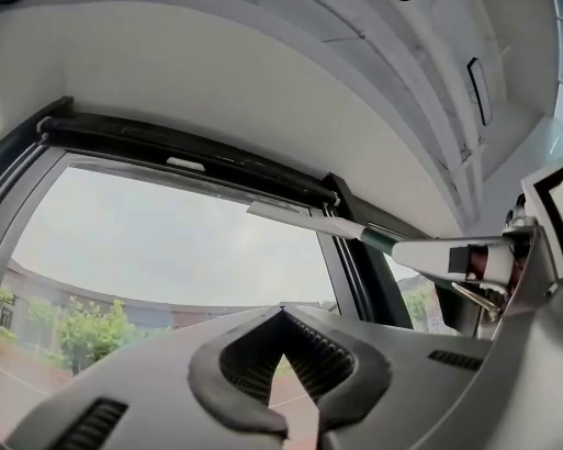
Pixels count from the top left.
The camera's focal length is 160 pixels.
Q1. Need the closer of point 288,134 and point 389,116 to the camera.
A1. Point 288,134

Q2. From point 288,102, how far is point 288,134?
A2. Approximately 0.090 m

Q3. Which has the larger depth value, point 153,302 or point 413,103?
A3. Point 413,103

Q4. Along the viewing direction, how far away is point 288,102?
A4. Approximately 0.362 m

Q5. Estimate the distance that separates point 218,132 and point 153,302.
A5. Approximately 0.425 m

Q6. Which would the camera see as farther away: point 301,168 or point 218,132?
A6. Point 301,168

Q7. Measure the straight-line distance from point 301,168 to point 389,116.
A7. Approximately 0.518 m

